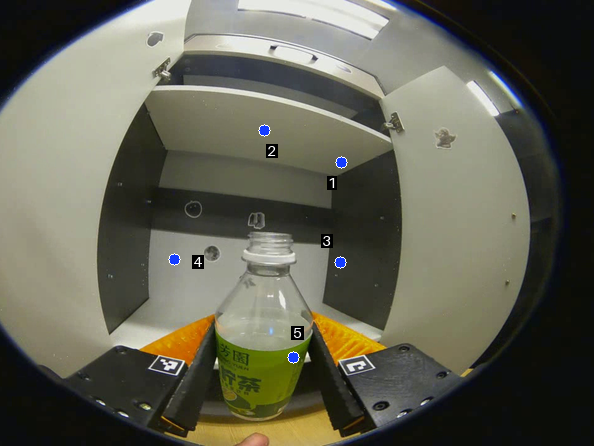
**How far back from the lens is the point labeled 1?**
18.4 inches

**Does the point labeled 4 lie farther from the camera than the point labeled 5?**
yes

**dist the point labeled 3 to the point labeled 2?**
15.2 inches

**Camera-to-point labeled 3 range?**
19.4 inches

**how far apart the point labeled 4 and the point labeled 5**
15.7 inches

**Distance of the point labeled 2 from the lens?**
13.3 inches

